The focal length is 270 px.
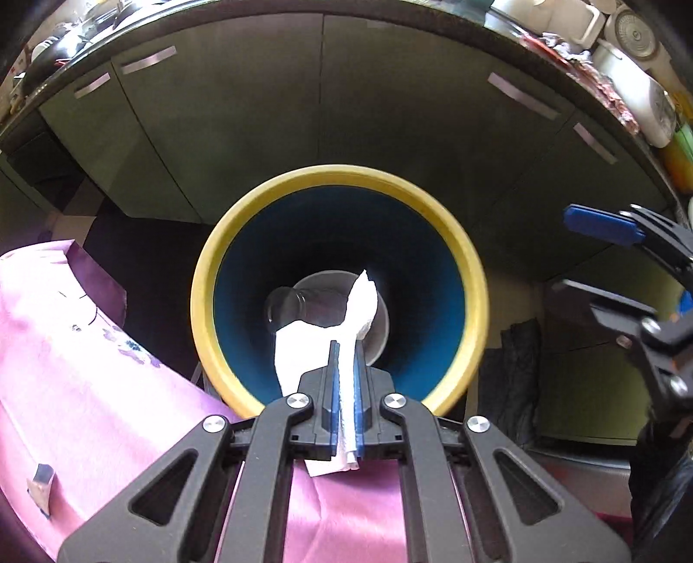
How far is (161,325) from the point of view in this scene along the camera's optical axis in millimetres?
739

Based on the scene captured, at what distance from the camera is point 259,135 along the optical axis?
44.0cm

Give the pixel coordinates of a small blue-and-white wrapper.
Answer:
(41, 477)

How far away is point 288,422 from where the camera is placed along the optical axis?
69mm

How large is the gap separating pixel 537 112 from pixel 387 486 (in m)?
0.50

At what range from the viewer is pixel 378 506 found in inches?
5.08

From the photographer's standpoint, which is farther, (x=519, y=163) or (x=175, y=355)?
(x=175, y=355)

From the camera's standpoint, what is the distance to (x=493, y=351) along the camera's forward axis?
85.0cm

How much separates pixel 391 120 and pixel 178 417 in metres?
0.47

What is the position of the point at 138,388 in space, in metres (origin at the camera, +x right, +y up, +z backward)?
(-0.138, -0.071, -0.129)

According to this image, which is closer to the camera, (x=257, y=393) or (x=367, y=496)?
(x=367, y=496)

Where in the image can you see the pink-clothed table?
[87, 381]

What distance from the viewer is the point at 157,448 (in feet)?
0.34

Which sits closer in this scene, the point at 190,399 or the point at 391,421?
the point at 391,421

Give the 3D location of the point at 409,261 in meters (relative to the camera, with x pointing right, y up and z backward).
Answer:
(0.069, 0.023, -0.274)

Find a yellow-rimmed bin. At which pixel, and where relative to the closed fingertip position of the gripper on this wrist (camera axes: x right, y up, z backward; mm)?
(472, 277), offset (105, 40, -70)

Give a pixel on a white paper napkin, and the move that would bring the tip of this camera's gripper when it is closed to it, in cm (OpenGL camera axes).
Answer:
[362, 299], offset (1.0, 2.6, -1.8)

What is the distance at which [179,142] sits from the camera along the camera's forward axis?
1.462 ft

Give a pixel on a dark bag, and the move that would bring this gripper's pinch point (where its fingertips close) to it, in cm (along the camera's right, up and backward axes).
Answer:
(511, 368), offset (63.3, -28.7, -69.7)

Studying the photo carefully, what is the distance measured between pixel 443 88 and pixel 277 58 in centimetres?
24.7

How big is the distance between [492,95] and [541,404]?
3.485 ft

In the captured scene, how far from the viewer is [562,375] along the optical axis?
2.326 feet
